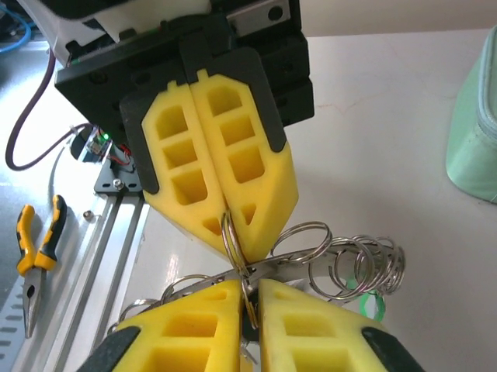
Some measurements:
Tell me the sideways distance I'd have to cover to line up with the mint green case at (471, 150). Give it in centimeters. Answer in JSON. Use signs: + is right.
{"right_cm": 22.8}
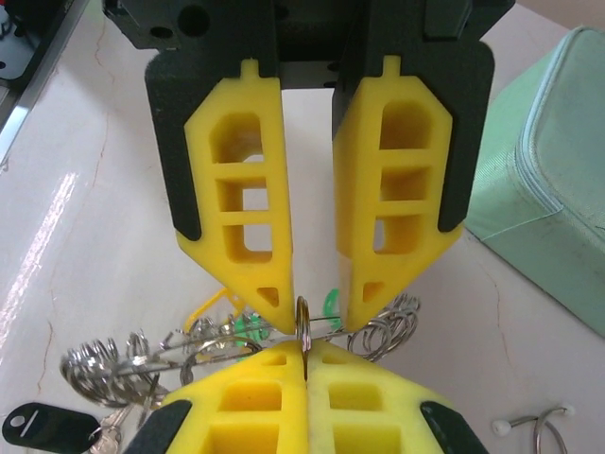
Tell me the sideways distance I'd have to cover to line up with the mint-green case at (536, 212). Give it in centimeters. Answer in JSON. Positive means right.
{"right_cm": 18.2}
